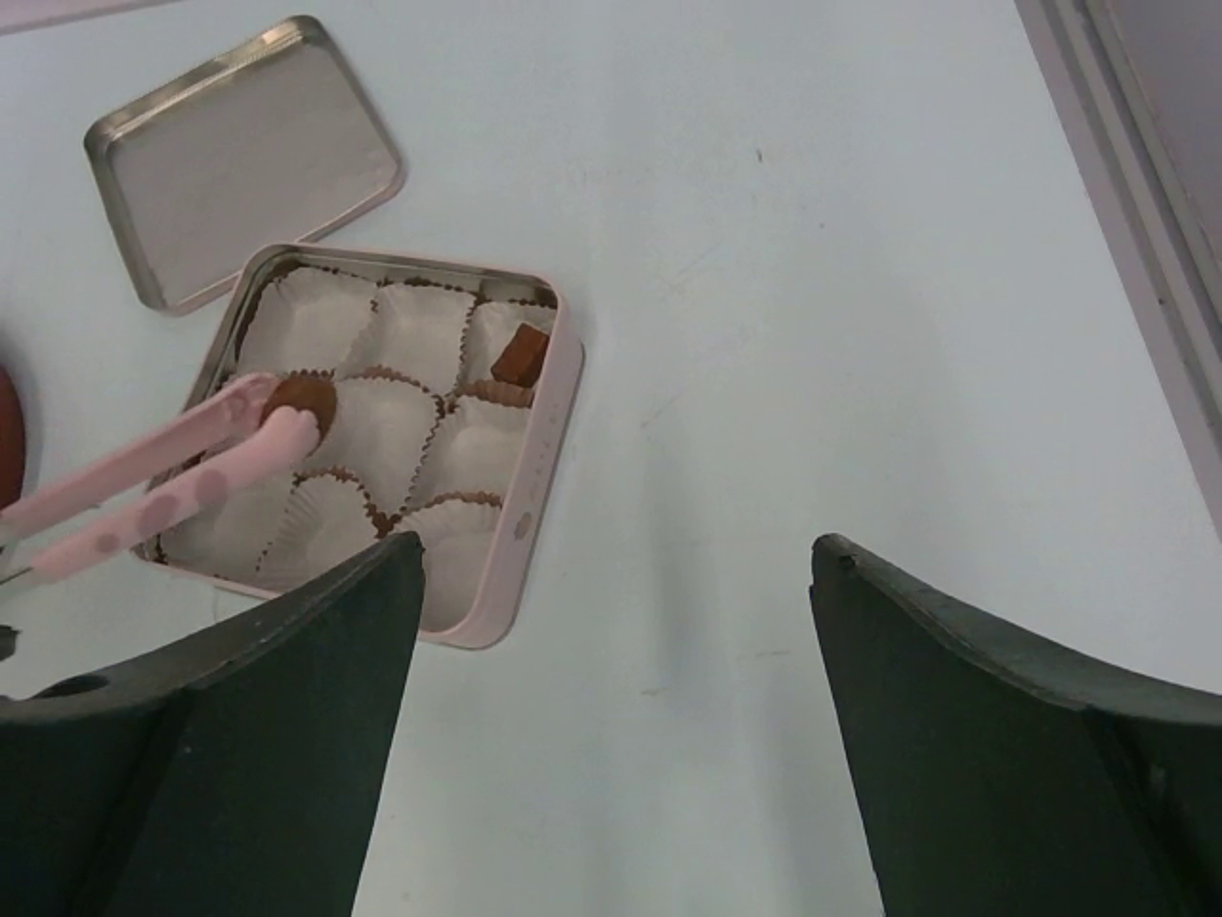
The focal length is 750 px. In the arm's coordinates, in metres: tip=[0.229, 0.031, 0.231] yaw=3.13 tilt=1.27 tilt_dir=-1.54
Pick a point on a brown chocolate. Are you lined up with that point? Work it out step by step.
Brown chocolate: at (520, 363)
Where the gripper would land if lowered vertically: (687, 668)
Error right in the image ~ -0.078 m
Error up in the image ~ 0.149 m
Image right, in the arm's axes = (cos(yaw), sin(yaw)) = (cos(3.13), sin(3.13)) = (-1.000, 0.012)
Image up, in the arm's axes = (-sin(yaw), cos(yaw)) = (-0.012, -1.000)
Move = error right * image right + error up * image up = -0.078 * (-1.000, 0.012) + 0.149 * (-0.012, -1.000) = (0.076, -0.150) m
Goal = tip + move = (0.229, 0.031) + (0.076, -0.150) = (0.305, -0.119) m
Distance to move = sqrt(0.076**2 + (-0.150)**2) = 0.168 m
Lined up (within 0.02 m)? 0.168 >= 0.02, so no
